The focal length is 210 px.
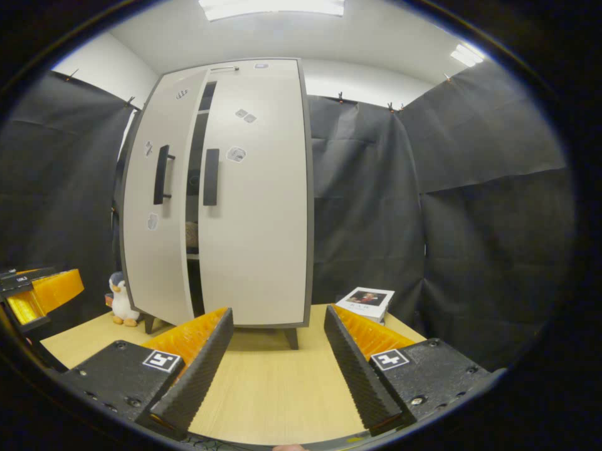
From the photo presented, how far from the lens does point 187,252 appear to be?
416 millimetres

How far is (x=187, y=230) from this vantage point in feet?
1.353

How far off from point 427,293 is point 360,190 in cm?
83.8

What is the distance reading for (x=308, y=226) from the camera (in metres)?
0.474

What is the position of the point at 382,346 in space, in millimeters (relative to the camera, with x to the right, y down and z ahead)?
(49, 75, 87)

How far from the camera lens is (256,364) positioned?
0.375 metres

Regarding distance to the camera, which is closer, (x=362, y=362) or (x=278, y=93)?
(x=362, y=362)

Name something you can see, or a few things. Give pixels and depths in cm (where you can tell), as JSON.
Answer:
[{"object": "table", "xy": [273, 388]}, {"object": "shoe cabinet", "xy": [223, 194], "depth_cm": 41.5}]

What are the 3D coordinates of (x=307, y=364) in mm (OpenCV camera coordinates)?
(32, 391, 389)

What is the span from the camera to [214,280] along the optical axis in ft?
1.341

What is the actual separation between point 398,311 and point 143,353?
135.8 centimetres

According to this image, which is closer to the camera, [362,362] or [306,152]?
[362,362]

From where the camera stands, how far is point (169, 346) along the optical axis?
7.2cm

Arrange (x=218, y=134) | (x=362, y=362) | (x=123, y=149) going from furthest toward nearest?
1. (x=123, y=149)
2. (x=218, y=134)
3. (x=362, y=362)

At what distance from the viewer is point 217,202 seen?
16.22 inches

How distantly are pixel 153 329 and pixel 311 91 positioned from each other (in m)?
1.612

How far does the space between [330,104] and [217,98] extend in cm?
89.7

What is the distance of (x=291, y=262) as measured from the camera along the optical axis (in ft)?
1.506
